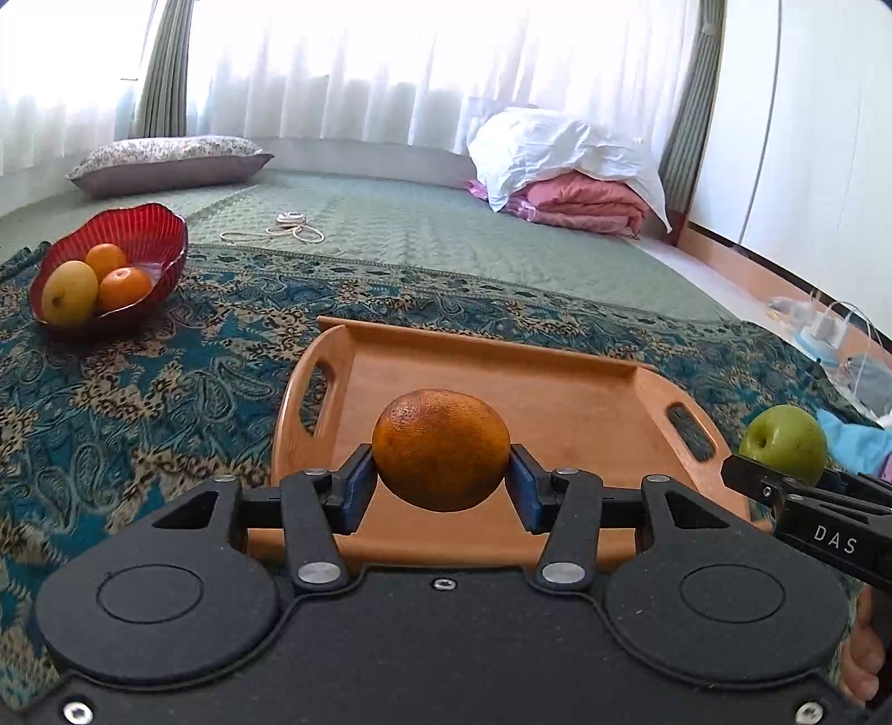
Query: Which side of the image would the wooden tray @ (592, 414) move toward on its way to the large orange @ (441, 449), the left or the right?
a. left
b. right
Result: a. left
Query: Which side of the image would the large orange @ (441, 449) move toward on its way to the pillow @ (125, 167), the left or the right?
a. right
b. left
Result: b. left
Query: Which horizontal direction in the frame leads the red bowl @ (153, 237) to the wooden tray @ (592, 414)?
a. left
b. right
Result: b. right
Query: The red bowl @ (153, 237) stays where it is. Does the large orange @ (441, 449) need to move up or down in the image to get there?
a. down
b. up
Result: b. up
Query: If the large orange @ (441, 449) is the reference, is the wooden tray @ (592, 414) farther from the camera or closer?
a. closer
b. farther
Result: b. farther
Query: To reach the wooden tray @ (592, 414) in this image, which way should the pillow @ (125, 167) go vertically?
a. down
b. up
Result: a. down
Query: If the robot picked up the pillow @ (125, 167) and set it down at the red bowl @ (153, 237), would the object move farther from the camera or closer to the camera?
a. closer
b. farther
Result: a. closer
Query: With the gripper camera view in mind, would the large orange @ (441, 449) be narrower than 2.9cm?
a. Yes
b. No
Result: b. No
